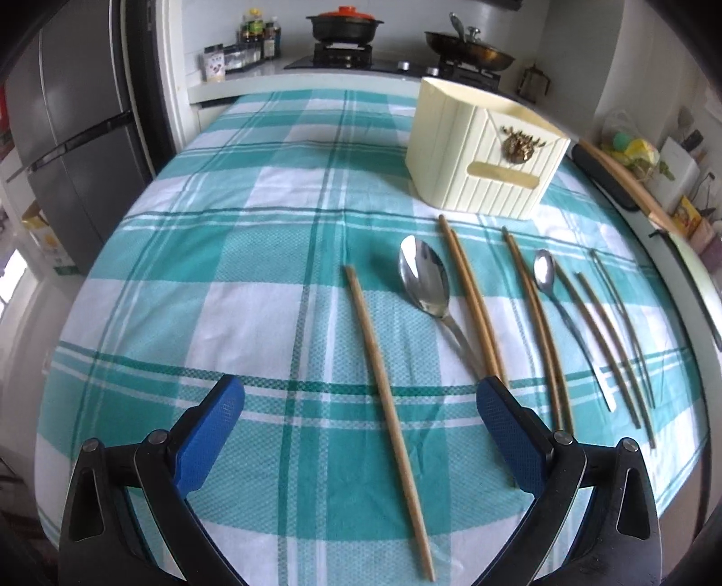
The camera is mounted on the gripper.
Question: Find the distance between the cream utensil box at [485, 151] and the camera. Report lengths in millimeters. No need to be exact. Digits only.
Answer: 224

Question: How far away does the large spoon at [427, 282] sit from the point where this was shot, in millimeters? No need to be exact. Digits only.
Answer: 204

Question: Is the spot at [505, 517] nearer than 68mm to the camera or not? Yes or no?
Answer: No

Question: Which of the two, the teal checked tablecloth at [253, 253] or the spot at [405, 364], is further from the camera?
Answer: teal checked tablecloth at [253, 253]

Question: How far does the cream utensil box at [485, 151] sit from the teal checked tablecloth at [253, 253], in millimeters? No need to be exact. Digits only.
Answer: 238

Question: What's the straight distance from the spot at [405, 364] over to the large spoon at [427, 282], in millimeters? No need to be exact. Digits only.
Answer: 64

